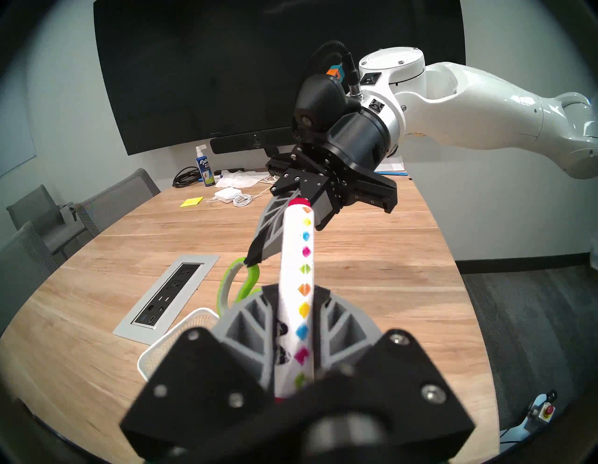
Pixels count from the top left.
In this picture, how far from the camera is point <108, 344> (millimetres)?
About 346 millimetres

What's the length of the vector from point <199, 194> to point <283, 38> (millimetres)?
About 719 millimetres

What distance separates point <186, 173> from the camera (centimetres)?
About 123.2 centimetres

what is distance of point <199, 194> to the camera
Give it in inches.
About 39.2 inches

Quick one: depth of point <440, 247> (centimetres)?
About 45.7 centimetres

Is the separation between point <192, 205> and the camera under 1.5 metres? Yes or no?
Yes

